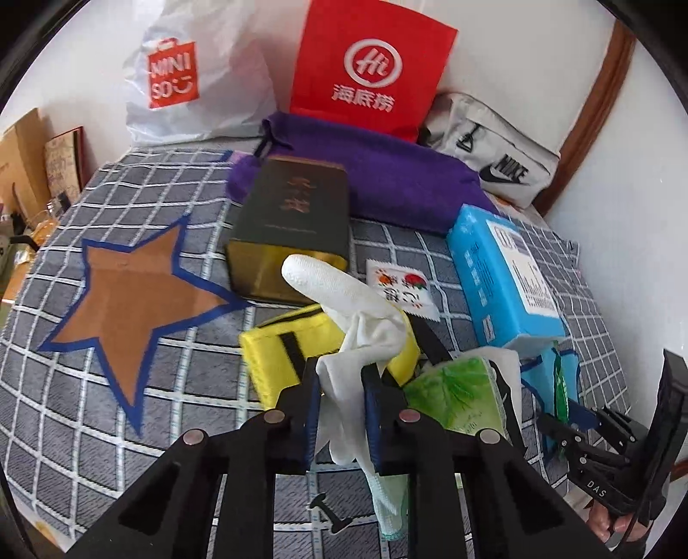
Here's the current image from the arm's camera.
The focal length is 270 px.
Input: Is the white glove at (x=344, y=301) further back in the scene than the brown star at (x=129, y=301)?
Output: No.
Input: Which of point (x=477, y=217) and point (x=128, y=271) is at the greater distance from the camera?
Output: point (x=477, y=217)
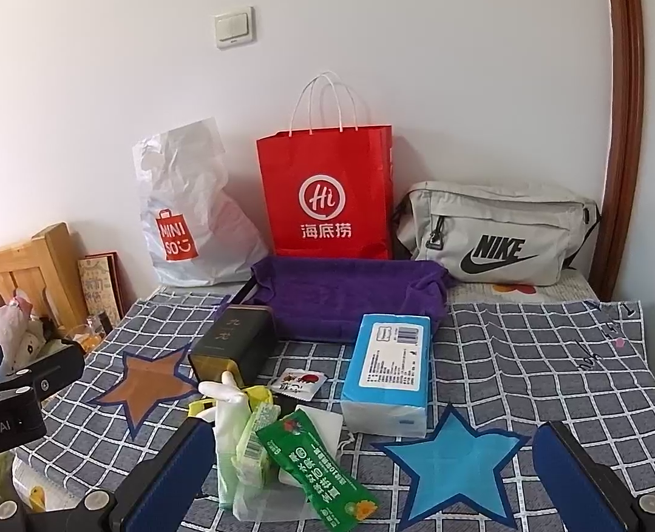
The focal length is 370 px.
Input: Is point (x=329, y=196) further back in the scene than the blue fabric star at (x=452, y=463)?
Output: Yes.
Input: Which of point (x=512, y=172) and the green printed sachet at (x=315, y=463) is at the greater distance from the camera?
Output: point (x=512, y=172)
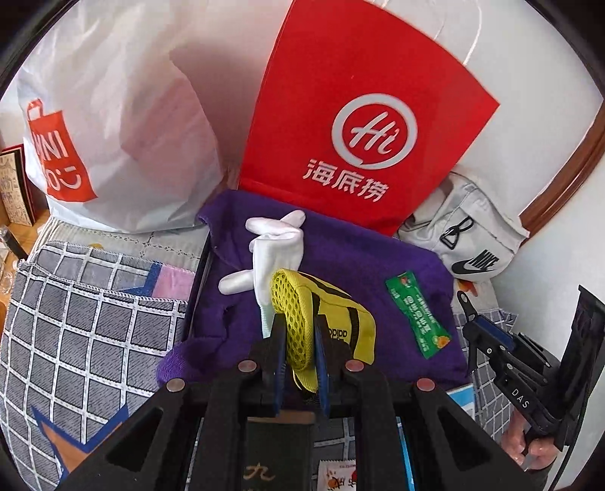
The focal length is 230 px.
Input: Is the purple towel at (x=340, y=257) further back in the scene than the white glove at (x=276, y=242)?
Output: Yes.
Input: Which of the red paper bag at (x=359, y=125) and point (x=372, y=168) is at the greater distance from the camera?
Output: point (x=372, y=168)
